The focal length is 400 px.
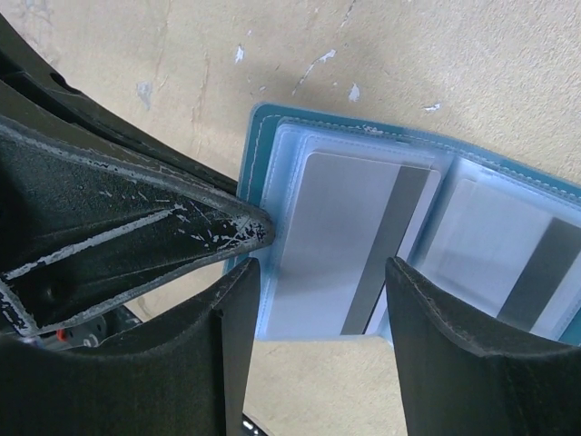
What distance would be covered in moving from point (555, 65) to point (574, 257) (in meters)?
0.07

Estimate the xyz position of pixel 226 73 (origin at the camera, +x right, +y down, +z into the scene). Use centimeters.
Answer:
(-3.4, -7.8, 21.8)

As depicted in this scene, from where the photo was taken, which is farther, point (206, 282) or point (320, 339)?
point (206, 282)

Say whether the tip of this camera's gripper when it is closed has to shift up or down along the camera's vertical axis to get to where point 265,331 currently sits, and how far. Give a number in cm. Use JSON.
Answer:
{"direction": "down", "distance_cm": 2.9}

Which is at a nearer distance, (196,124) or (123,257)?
(123,257)

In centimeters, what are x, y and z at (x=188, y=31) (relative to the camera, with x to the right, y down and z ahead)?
(-5.7, -10.5, 22.9)

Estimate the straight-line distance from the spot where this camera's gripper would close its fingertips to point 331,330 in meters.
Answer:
0.04

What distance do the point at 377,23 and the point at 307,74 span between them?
4.0 cm

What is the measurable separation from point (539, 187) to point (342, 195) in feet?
0.23

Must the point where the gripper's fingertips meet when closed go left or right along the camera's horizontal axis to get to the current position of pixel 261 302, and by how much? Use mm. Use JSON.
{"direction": "left", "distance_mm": 23}

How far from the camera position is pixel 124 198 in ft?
0.41

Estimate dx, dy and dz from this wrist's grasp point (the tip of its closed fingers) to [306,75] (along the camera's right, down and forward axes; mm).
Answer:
(-4, -86, 40)

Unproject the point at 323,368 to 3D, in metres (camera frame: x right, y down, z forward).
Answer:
(0.020, 0.087, 0.226)

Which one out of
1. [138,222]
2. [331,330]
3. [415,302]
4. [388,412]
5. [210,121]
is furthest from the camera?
[210,121]

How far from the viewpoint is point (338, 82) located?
0.18 metres

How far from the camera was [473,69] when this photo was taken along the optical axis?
0.477 ft

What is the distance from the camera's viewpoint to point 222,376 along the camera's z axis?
94 millimetres

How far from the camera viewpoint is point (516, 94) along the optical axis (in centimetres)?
13.8

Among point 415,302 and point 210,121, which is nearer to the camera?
point 415,302

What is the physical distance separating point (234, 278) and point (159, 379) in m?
0.06

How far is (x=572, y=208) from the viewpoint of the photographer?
124 millimetres

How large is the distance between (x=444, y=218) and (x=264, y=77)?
0.12 m

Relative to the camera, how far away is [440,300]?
0.312 ft

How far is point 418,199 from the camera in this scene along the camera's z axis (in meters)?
0.15

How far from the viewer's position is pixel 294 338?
16.9cm

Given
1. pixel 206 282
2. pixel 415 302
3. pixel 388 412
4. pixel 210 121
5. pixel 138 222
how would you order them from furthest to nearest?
1. pixel 206 282
2. pixel 210 121
3. pixel 388 412
4. pixel 138 222
5. pixel 415 302

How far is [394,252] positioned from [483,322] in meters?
0.08
